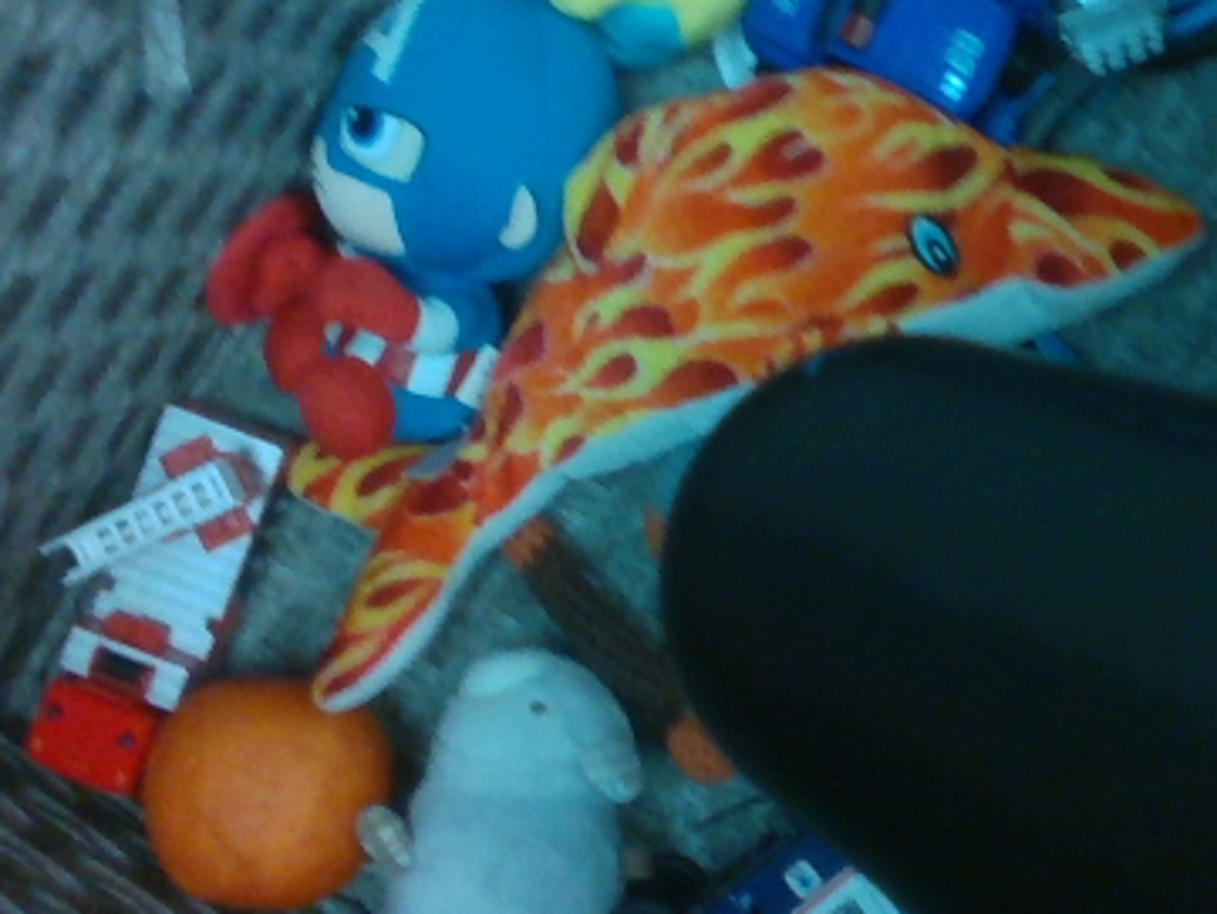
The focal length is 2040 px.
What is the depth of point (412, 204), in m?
0.612
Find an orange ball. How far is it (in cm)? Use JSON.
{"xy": [264, 790], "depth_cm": 64.1}
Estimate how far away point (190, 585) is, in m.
0.684
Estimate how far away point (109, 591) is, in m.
0.687
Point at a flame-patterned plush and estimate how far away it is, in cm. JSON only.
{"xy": [770, 268], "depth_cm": 60.4}
